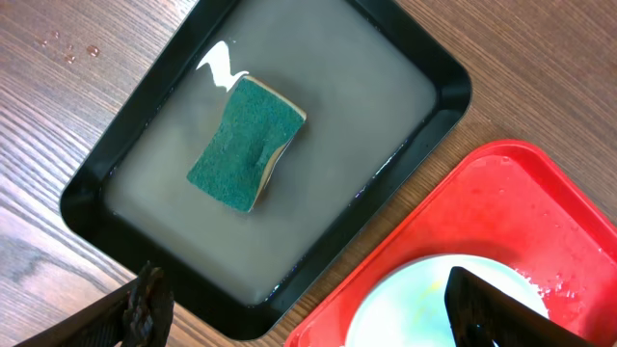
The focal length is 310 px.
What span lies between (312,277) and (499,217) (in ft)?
0.569

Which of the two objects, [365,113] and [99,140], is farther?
[365,113]

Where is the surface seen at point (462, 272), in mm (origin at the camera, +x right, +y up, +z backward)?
(43, -27, -87)

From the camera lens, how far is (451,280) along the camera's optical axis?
3.66 inches

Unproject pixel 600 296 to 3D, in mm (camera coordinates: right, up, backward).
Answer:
(274, -115, -293)

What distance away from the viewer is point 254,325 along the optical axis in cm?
26.6

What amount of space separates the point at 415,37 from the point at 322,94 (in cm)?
7.9

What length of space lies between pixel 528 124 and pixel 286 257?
0.238 meters

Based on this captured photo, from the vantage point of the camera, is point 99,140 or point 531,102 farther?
point 531,102

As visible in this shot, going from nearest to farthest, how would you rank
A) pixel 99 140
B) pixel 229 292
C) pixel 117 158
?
pixel 99 140 < pixel 117 158 < pixel 229 292

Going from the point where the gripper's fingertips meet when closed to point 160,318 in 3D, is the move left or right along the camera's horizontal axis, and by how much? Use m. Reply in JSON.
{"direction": "left", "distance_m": 0.042}

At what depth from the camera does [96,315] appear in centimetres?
6.5

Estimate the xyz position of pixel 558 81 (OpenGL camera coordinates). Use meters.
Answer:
(0.208, 0.078, -0.259)

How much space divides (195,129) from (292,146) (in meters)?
0.080

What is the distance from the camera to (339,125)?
257mm

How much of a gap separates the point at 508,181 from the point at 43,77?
39.3 cm

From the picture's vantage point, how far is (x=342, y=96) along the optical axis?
254 mm

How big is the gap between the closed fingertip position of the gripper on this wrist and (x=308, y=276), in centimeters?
16.7

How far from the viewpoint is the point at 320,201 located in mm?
268

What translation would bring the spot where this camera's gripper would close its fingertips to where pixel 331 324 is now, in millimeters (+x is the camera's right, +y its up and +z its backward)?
(21, -105, -194)

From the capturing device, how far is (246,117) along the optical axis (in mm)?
225

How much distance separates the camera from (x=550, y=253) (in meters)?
0.283

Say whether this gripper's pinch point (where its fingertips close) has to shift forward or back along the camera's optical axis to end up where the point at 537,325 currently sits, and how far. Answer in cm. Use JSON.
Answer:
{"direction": "back", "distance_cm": 3.4}

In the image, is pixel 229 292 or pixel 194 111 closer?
pixel 194 111

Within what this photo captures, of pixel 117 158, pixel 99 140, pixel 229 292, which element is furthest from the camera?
pixel 229 292

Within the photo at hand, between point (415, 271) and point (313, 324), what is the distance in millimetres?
104

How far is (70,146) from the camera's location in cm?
25.5
